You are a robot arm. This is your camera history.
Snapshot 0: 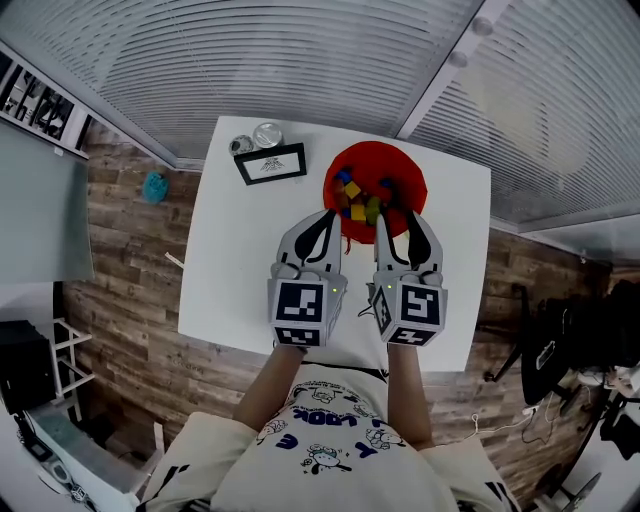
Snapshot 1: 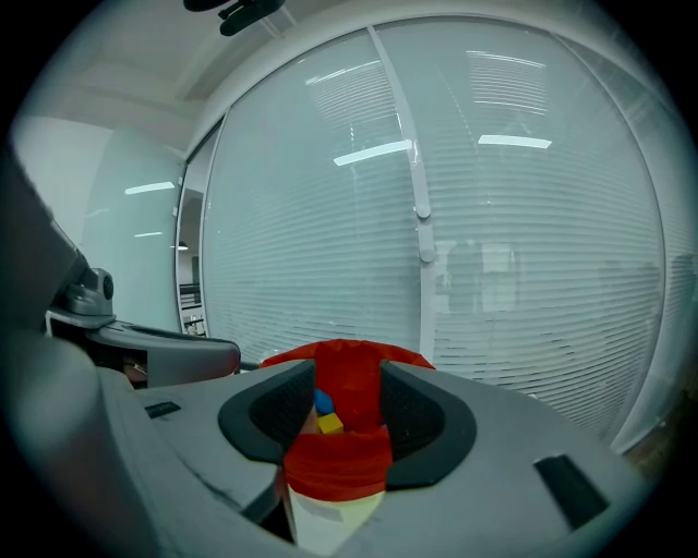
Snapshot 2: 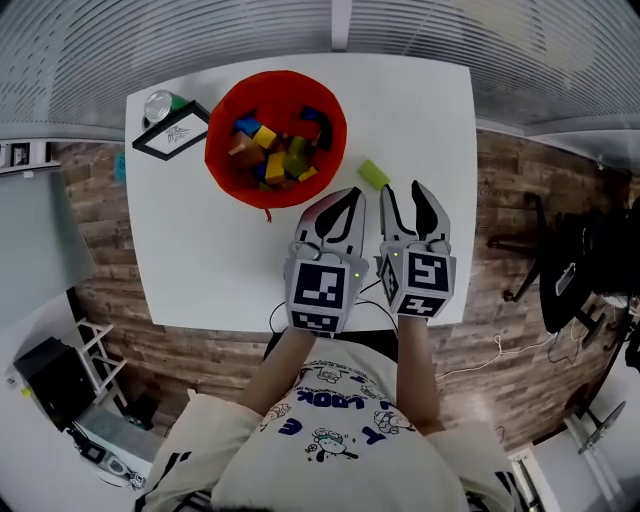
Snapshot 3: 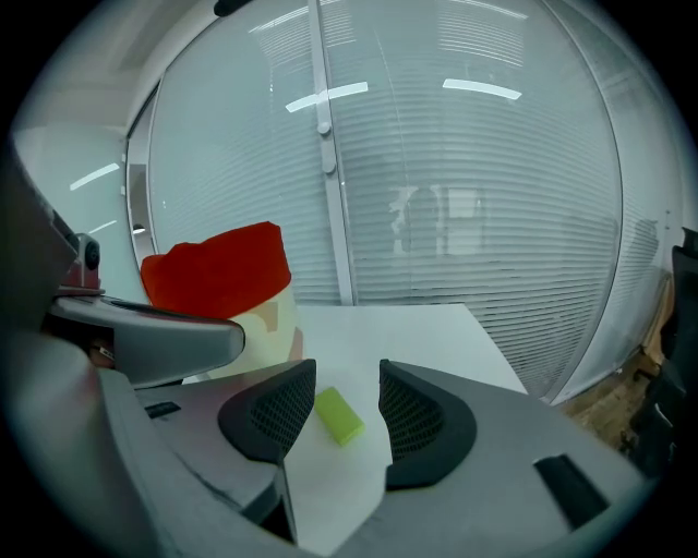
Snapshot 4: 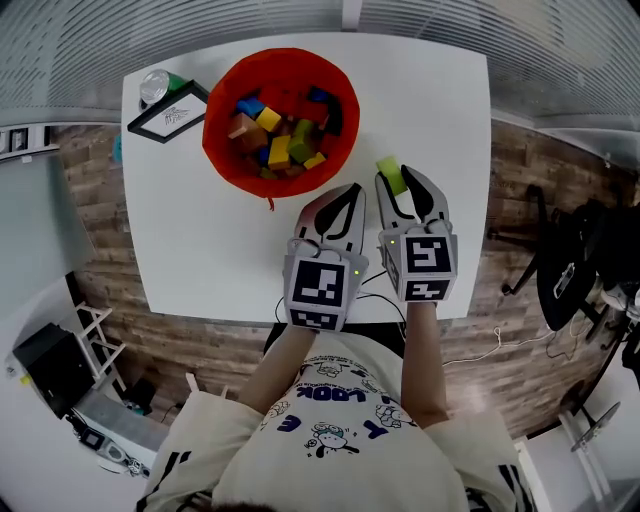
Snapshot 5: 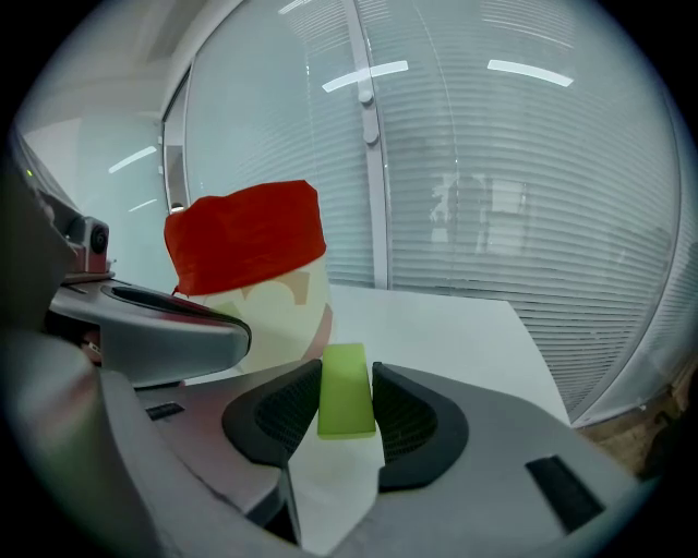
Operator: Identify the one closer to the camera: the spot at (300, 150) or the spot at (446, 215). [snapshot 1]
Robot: spot at (446, 215)
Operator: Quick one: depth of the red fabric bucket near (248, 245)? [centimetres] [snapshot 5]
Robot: 11.0
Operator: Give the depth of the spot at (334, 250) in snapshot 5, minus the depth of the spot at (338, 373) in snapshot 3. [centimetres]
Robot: 22.5
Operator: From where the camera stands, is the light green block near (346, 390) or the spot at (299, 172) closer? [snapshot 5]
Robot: light green block near (346, 390)
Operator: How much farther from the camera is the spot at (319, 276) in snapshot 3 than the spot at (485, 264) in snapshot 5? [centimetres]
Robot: 14.6
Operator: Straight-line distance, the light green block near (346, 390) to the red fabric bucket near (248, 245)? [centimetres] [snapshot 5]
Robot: 12.2
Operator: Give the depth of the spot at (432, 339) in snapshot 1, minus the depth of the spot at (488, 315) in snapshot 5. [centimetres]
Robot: 9.8
